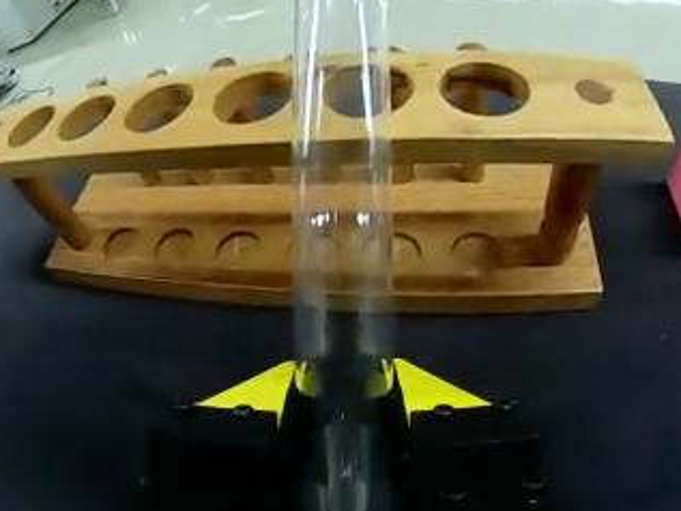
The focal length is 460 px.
* **estimated depth of the surface at (293,400) (inches):** 3.8
* **distance from camera to the surface at (667,488) (inches):** 4.2
* **straight-line distance the surface at (293,400) to the surface at (667,488) (inches):** 5.0
* **the surface at (117,400) z-depth (inches):** 6.3
* **the surface at (372,144) → the surface at (346,454) length (inches):** 2.7
